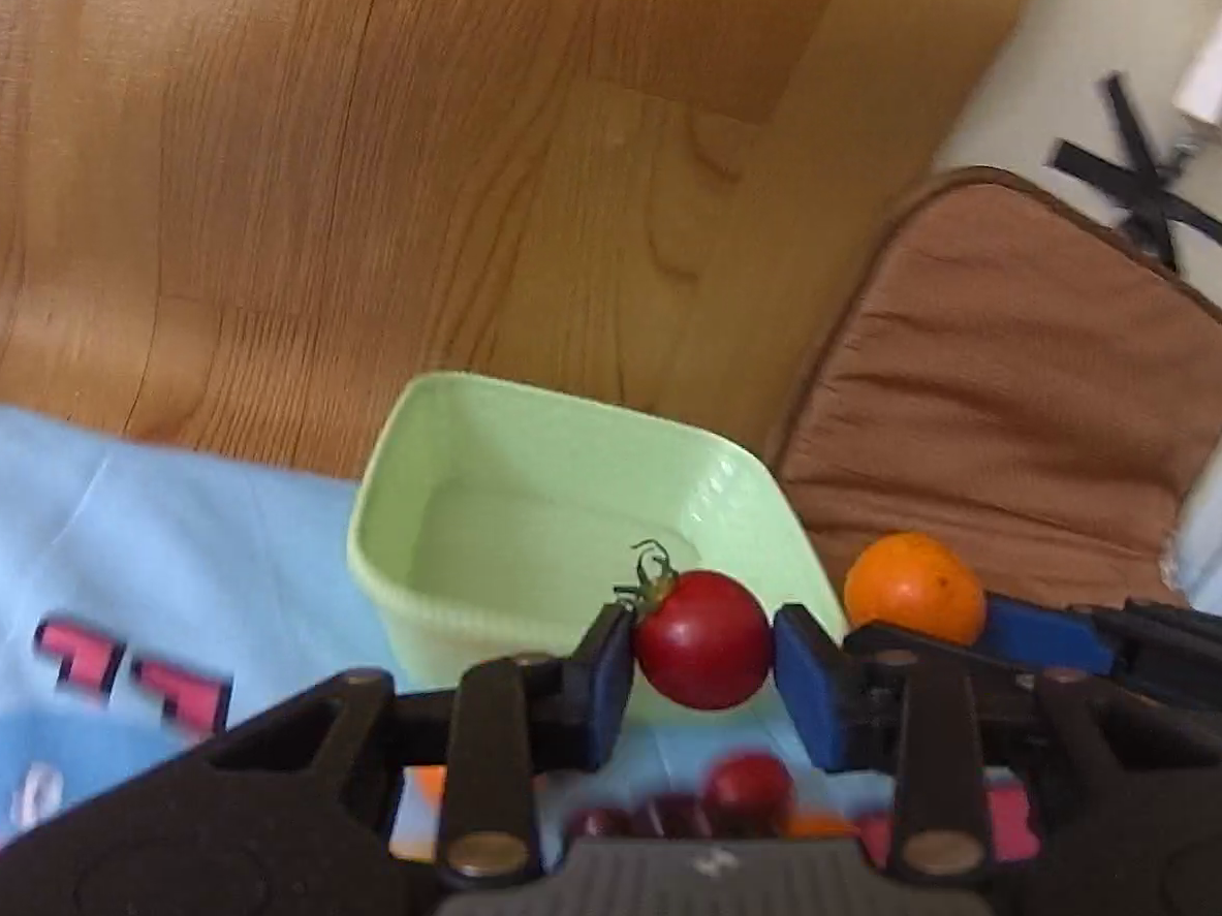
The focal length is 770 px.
Q1. How broad is the red cherry tomato near (x=701, y=636)?
A1. 2.6 cm

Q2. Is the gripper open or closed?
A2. Partly closed, around an object

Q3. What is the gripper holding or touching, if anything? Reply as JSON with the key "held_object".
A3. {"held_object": "red tomato with a green stem"}

Q4. How far away from the viewer does the cartoon cloth near (x=128, y=561) sit?
A4. 21.8 cm

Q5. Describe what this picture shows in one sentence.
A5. A black gripper with blue pads holds a red tomato in front of a light green container on a blue patterned cloth, with an orange fruit, a brown fabric item and a wooden surface nearby.

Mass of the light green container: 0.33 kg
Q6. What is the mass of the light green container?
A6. 0.33 kg

